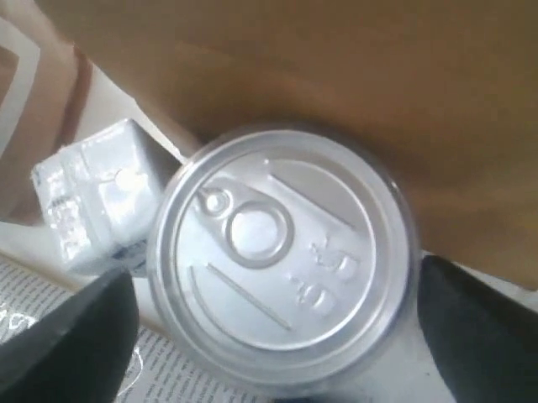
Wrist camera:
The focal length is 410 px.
How far left/right must the TCP travel to sit in line with the silver pull-tab lid at [277, 260]?
0.1 cm to the right.
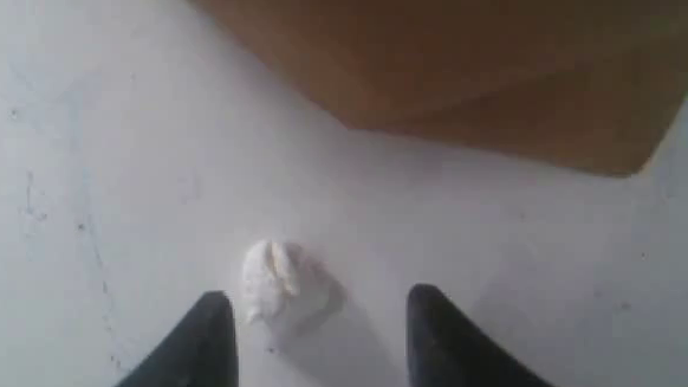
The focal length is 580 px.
How far left/right must the TCP travel to sit in line with the crumpled white scrap at [273, 277]?
1.6 cm to the left.
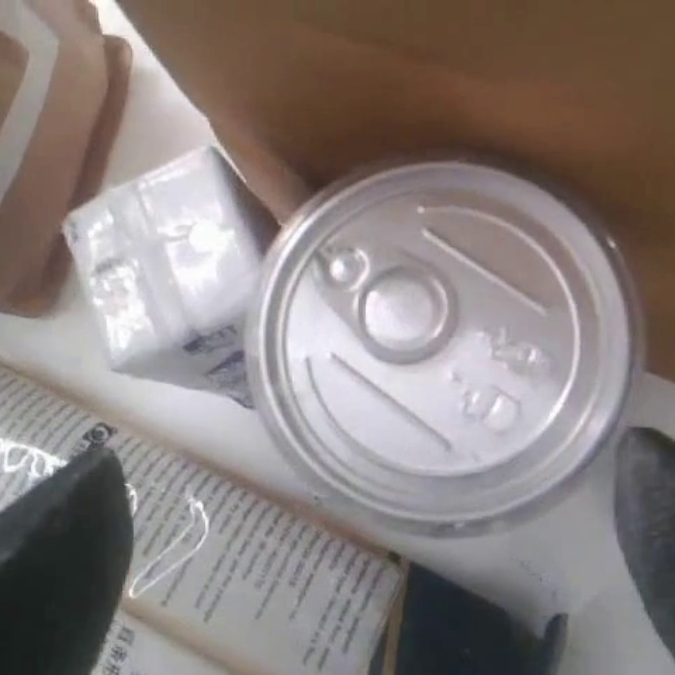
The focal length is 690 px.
How far left/right must the TCP travel to sit in line with the silver lid at [443, 339]?
1.5 cm to the right.
